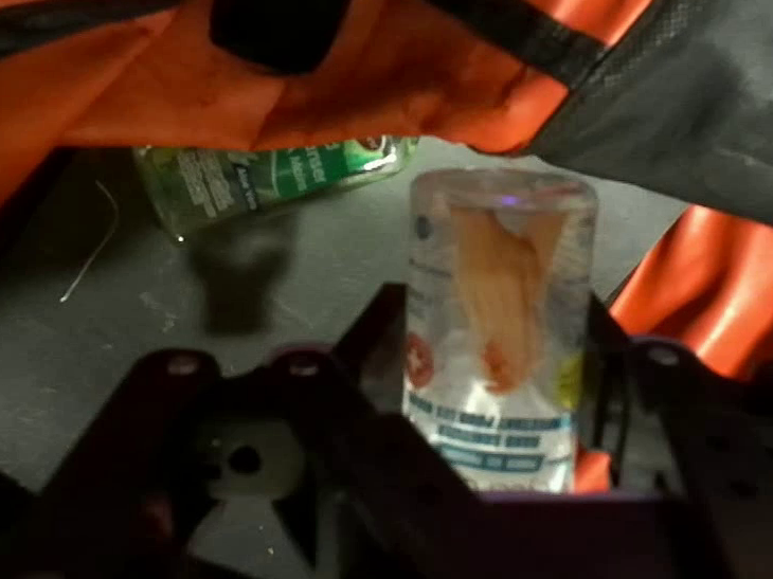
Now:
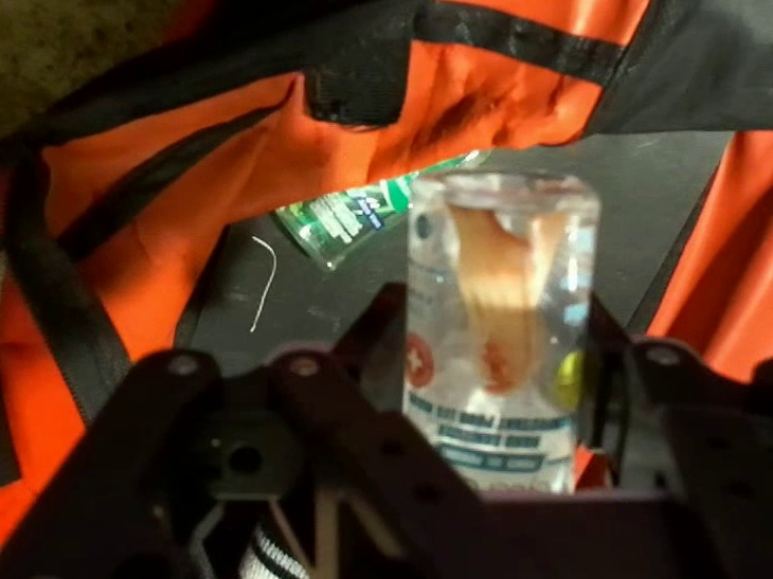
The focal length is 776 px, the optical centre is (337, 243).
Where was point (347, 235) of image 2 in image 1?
[213, 208]
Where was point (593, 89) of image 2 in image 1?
[557, 91]
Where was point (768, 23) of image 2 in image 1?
[771, 75]
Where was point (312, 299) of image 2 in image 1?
[151, 282]
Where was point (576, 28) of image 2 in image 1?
[558, 11]
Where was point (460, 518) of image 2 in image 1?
on the gripper
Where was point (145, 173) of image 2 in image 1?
out of view
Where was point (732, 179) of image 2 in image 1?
[649, 282]
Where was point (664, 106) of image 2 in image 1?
[627, 145]
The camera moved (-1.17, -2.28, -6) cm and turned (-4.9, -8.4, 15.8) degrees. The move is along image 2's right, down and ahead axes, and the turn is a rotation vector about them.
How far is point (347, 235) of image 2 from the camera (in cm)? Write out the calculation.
Match in image 1: (213, 208)
Lens distortion: small
Corrected for the turn = (213, 208) rotated by (4.9, 8.4, -15.8) degrees = (312, 162)
Shift in y = 162 - 235 = -73 px
Pixels from centre = 162 - 243 = -81 px
Depth = (focal length * move down - pixels from centre * move ahead) / shift = (776 * (-2.28) - (-81) * (-6)) / (-73) = (-1769.28 - 486) / (-73) = -2255.28 / (-73) = 30.9 cm
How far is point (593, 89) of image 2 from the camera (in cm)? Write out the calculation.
Match in image 1: (557, 91)
Lens distortion: small
Corrected for the turn = (557, 91) rotated by (4.9, 8.4, -15.8) degrees = (628, -63)
Shift in y = -63 - 89 = -152 px
Pixels from centre = -63 - 243 = -306 px
Depth = (focal length * move down - pixels from centre * move ahead) / shift = (776 * (-2.28) - (-306) * (-6)) / (-152) = (-1769.28 - 1836) / (-152) = -3605.28 / (-152) = 23.7 cm
